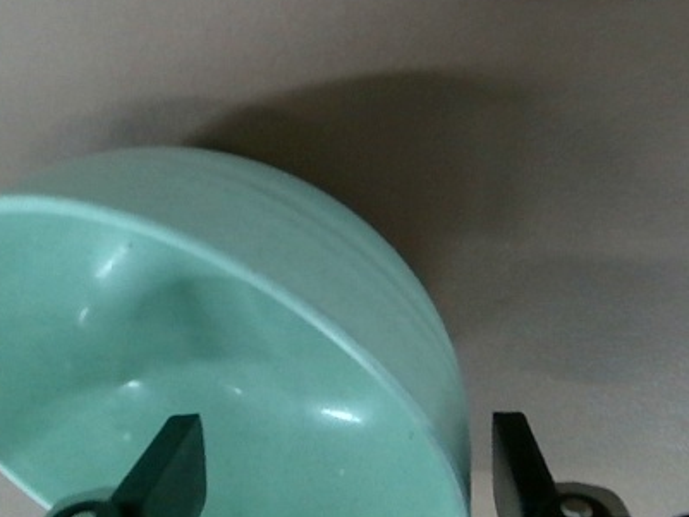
Is the gap between the fingertips and the green bowl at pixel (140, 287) smaller than 0.1 m? True or false?

True.

